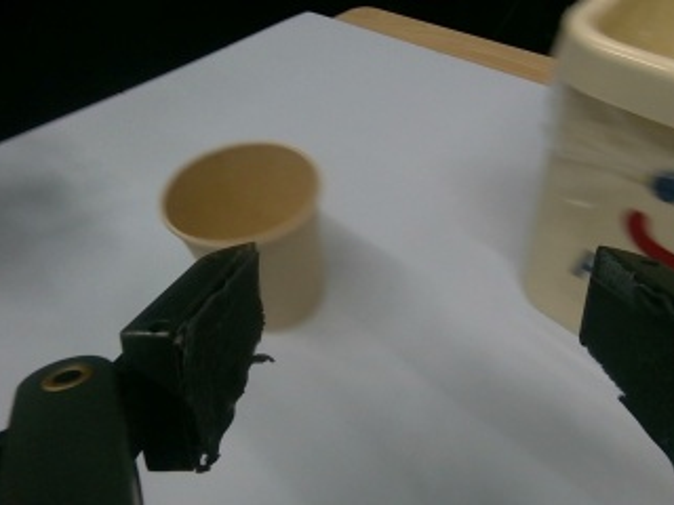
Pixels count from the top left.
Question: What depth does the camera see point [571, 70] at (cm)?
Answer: 15.4 cm

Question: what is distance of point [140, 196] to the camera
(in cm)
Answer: 35.0 cm

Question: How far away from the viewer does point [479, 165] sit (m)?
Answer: 0.332 m

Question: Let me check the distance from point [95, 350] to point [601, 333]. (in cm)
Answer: 25.8 cm

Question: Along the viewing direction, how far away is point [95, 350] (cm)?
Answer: 26.3 cm

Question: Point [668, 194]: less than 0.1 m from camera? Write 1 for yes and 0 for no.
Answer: 0

